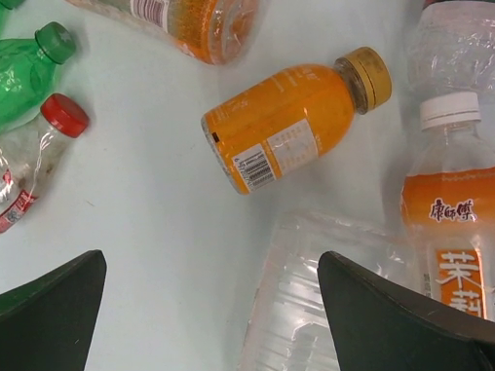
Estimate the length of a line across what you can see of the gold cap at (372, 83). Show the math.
True span: about 3.8 cm
Opposite edges: (355, 51), (384, 103)
Span in the image = sqrt((384 - 355)^2 + (103 - 51)^2) = 60 px
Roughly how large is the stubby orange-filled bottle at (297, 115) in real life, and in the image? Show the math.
True span: about 11.8 cm
Opposite edges: (218, 158), (386, 67)
Span in the image = sqrt((386 - 218)^2 + (158 - 67)^2) = 191 px
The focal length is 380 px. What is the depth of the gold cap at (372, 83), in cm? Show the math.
Distance = focal length * true span / span in the image = 380 * 3.8 / 60 = 24.1 cm
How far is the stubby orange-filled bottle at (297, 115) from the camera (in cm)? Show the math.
Distance = focal length * true span / span in the image = 380 * 11.8 / 191 = 23.5 cm
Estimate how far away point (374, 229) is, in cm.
27.7
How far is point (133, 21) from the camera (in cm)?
28.5
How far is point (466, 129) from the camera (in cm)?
21.6
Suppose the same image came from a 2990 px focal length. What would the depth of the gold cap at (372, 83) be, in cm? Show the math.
Distance = focal length * true span / span in the image = 2990 * 3.8 / 60 = 189.4 cm
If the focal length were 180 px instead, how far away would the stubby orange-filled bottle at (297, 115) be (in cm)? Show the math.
Distance = focal length * true span / span in the image = 180 * 11.8 / 191 = 11.1 cm
